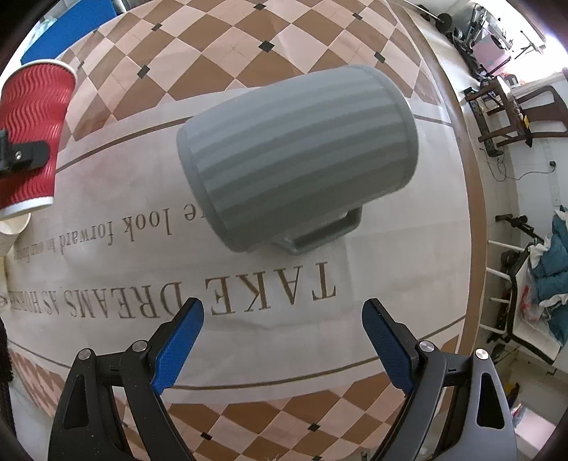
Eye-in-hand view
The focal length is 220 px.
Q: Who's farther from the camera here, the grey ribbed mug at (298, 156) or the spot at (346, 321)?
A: The spot at (346, 321)
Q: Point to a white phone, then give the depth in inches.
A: There isn't a white phone in this view.
